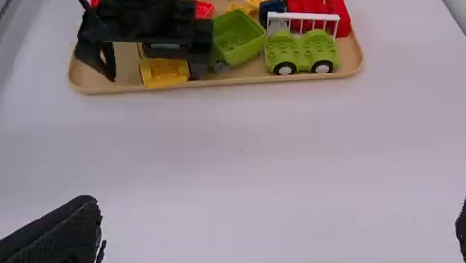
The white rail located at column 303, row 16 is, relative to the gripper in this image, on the right.
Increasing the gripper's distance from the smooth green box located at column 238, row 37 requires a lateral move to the right.
